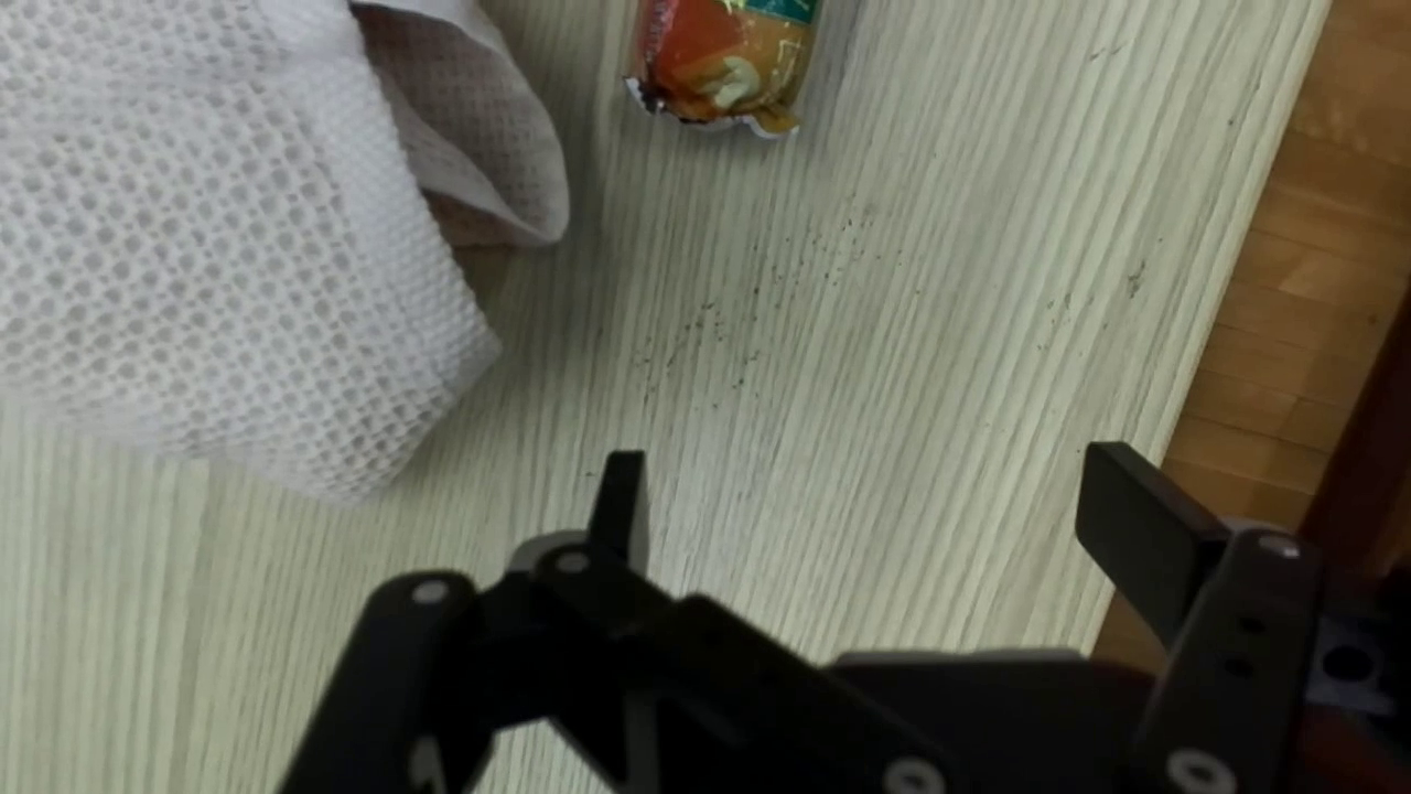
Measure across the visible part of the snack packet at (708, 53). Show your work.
Real size ~ 4.1 cm
Endpoints: (636, 40), (805, 71)
Size in pixels = sqrt((805 - 636)**2 + (71 - 40)**2) = 172 px
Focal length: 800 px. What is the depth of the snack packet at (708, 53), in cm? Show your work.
Depth = focal length * real size / size in pixels = 800 * 4.1 / 172 = 19.1 cm
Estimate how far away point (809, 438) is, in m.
0.24
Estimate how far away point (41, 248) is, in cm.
17.0
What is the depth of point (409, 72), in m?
0.20
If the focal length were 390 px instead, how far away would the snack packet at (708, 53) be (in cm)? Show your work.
Depth = focal length * real size / size in pixels = 390 * 4.1 / 172 = 9.3 cm
